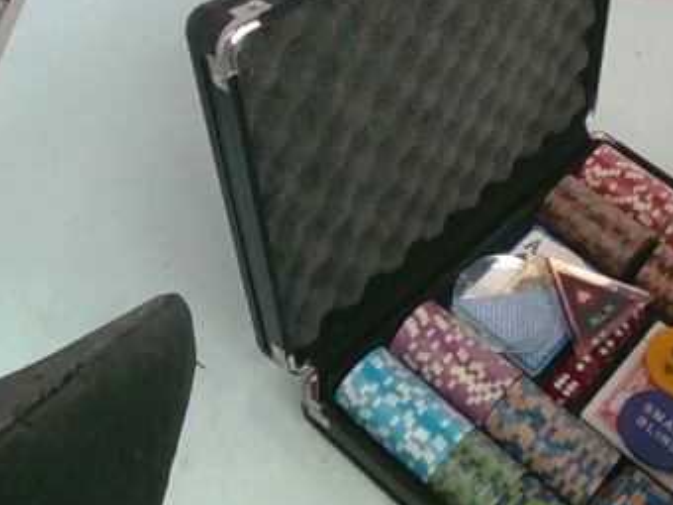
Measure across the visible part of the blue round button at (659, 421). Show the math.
Real span ≈ 4.4 cm
Edge pixels: (659, 391), (659, 468)
Apparent span = 468 - 391 = 77 px
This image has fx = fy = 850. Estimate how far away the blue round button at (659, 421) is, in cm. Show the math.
Depth = focal length × real span / apparent span = 850 × 4.4 / 77 = 48.6 cm
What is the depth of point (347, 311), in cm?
47.3
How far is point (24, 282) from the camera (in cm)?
50.1
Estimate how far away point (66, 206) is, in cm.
53.9
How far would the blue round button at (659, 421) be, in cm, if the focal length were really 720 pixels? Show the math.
Depth = focal length × real span / apparent span = 720 × 4.4 / 77 = 41.1 cm
